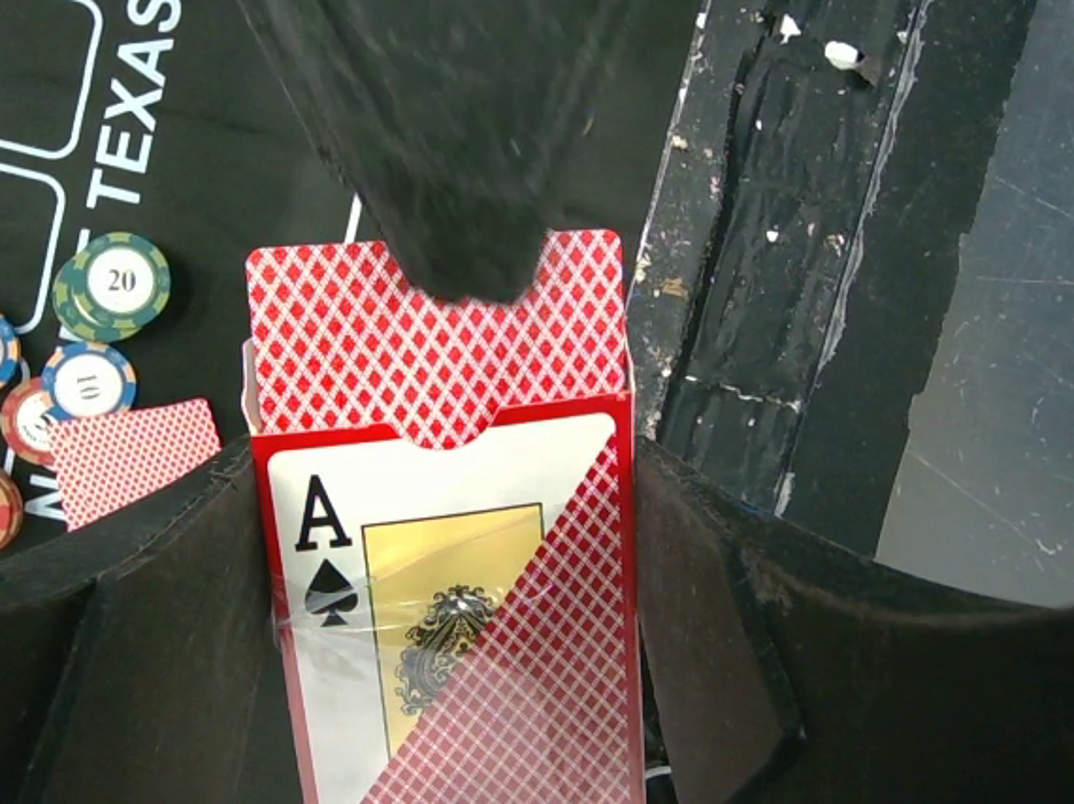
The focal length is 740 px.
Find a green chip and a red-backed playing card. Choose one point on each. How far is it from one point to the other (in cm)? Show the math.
Green chip: pixel (121, 272), depth ~ 30.4 cm
Red-backed playing card: pixel (121, 456), depth ~ 32.7 cm
Offset across the image ~ 8.0 cm
Depth offset = 32.7 - 30.4 = 2.3 cm
Distance = sqrt(offset across the image**2 + depth offset**2) = sqrt(8.0**2 + 2.3**2) = 8.3 cm
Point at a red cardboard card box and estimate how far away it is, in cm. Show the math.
Location: (443, 447)
Edges: (266, 527), (631, 516)
Apparent size = sqrt((631 - 266)**2 + (527 - 516)**2) = 365 px
True size ~ 6.3 cm
Depth = focal length * true size / apparent size = 740 * 6.3 / 365 = 12.8 cm
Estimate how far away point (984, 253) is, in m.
0.358
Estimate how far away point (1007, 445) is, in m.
0.367
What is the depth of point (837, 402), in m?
0.358
